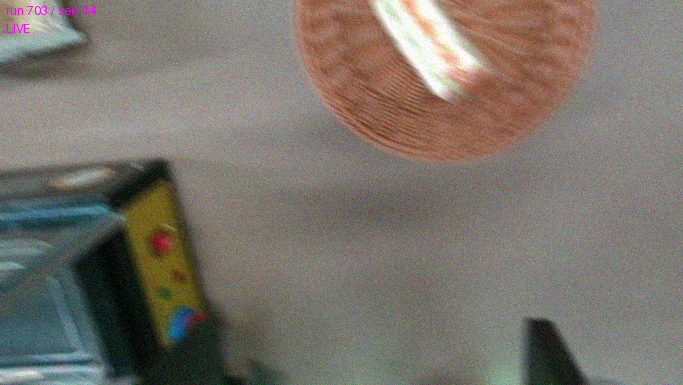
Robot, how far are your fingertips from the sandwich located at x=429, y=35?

0.343m

